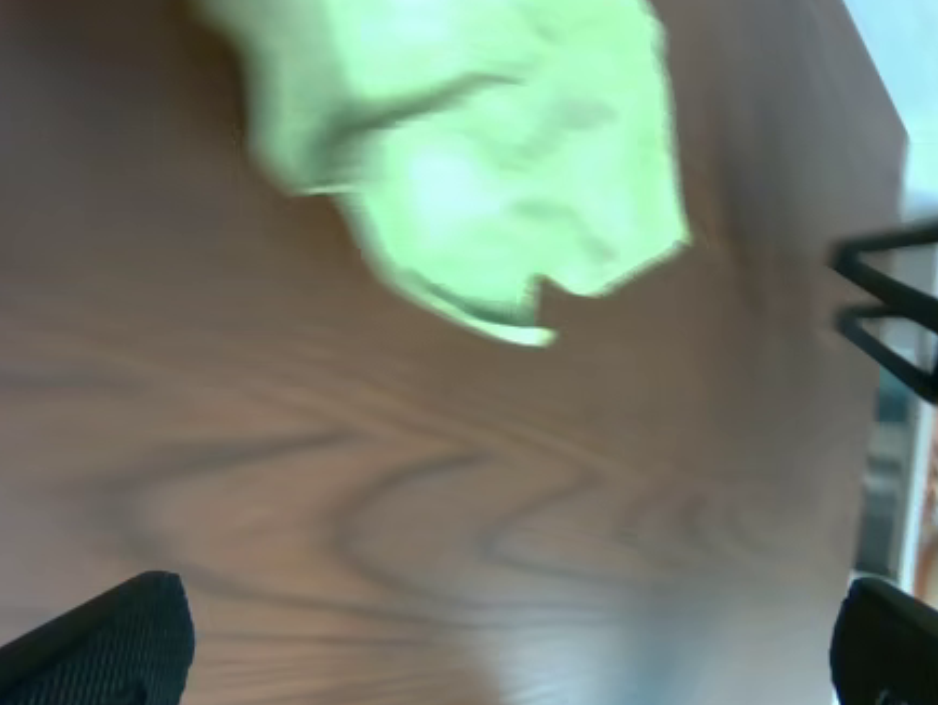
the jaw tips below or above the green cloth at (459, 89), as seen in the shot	below
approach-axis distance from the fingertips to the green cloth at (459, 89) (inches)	11.2
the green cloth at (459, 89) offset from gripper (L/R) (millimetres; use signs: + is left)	22
